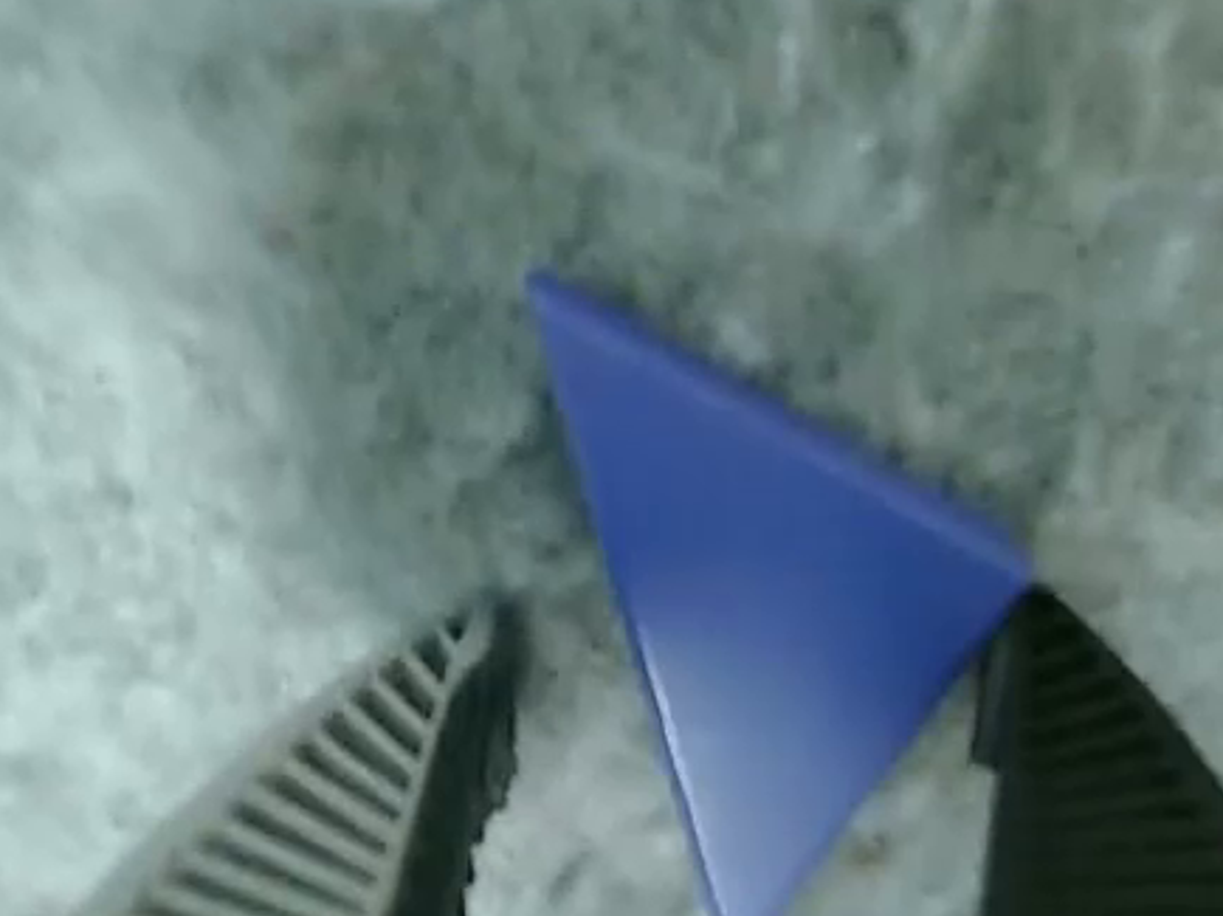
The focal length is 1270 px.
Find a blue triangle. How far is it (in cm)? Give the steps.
Location: (807, 598)
Endpoints: (627, 618), (973, 514)
Span in the image = √((973 - 627)² + (618 - 514)²) = 361 px
Physical span ≈ 3.1 cm
Depth = focal length · physical span / span in the image = 1270 · 3.1 / 361 = 10.9 cm
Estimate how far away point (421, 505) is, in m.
0.11
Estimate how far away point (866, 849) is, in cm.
12.9
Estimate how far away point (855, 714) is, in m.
0.11
